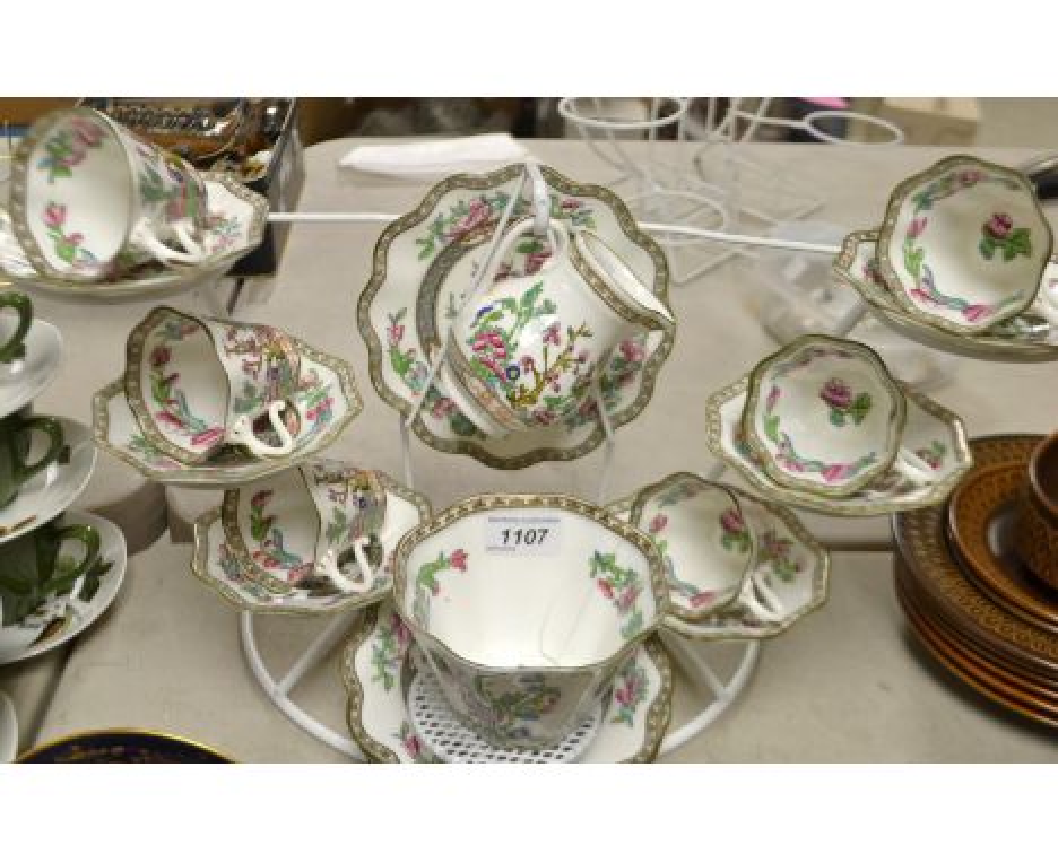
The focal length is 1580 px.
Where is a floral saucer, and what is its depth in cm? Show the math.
Position in the image: (399, 669)
Endpoints: (344, 683), (670, 712)
Span in the image = √((670 - 344)² + (712 - 683)²) = 327 px
Real span ≈ 16.1 cm
Depth = focal length · real span / span in the image = 1580 · 16.1 / 327 = 77.8 cm
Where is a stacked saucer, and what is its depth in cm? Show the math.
Position in the image: (220, 401)
Endpoints: (93, 405), (358, 398)
Span in the image = √((358 - 93)² + (405 - 398)²) = 265 px
Real span ≈ 12.8 cm
Depth = focal length · real span / span in the image = 1580 · 12.8 / 265 = 76.3 cm
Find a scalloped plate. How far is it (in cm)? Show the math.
Position in the image: (435, 299)
Endpoints: (374, 263), (656, 376)
Span in the image = √((656 - 374)² + (376 - 263)²) = 304 px
Real span ≈ 15.4 cm
Depth = focal length · real span / span in the image = 1580 · 15.4 / 304 = 80.0 cm
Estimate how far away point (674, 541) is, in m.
0.839
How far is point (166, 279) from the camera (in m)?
0.710
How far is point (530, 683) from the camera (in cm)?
70.6
